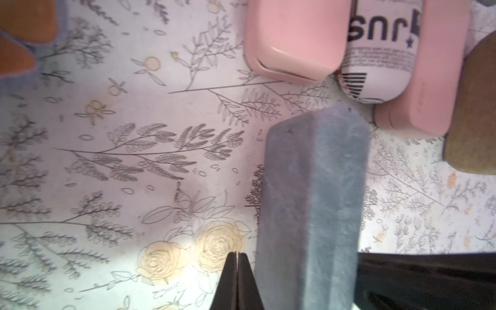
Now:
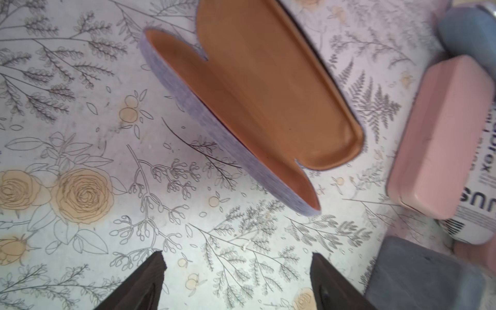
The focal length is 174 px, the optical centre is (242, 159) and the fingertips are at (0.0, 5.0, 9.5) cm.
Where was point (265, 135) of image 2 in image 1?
out of view
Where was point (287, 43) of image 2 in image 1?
out of view
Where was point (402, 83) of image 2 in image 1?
out of view
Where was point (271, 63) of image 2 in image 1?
out of view
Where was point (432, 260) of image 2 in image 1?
[292, 130]
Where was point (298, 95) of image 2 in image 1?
out of view
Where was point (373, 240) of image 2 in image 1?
[250, 143]
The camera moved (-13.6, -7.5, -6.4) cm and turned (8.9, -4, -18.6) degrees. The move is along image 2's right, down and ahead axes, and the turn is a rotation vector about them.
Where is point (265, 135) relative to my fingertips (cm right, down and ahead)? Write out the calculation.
Match in image 1: out of view, so can't triangulate
Depth by eye ≈ 14.9 cm
Right of the camera = (x - centre x) · depth / focal length = (265 - 242) · 14.9 / 174 = 2.0 cm
Down from the camera = (y - centre y) · depth / focal length = (135 - 159) · 14.9 / 174 = -2.1 cm
Offset = (right, down, depth) - fingertips = (2.0, -2.1, 14.9) - (0.0, 5.0, 9.5) = (2.0, -7.1, 5.4) cm
Between the fingers? no
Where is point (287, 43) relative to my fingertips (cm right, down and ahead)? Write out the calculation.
Match in image 1: out of view, so can't triangulate
Depth by eye ≈ 12.5 cm
Right of the camera ≈ 3.2 cm
Down from the camera ≈ -7.9 cm
Offset = (right, down, depth) - fingertips = (3.2, -7.9, 12.5) - (0.0, 5.0, 9.5) = (3.2, -12.9, 3.0) cm
Between the fingers? no
